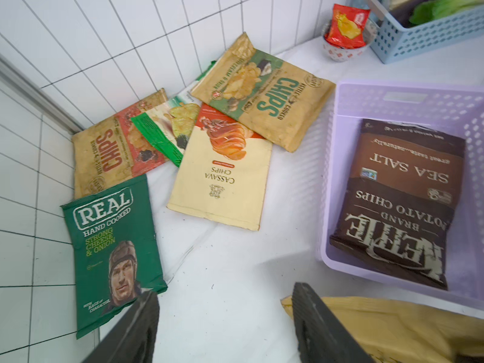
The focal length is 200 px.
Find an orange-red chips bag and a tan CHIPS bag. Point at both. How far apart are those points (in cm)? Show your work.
Orange-red chips bag: pixel (349, 18), depth: about 46.9 cm
Tan CHIPS bag: pixel (263, 91), depth: about 47.9 cm
Offset across the image: about 25.0 cm
Depth offset = 47.9 - 46.9 = 1.0 cm
Total distance = sqrt(offset across the image^2 + depth offset^2) = sqrt(25.0^2 + 1.0^2) = 25.0 cm
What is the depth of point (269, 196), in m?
0.41
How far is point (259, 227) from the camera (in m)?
0.40
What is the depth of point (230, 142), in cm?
45.6
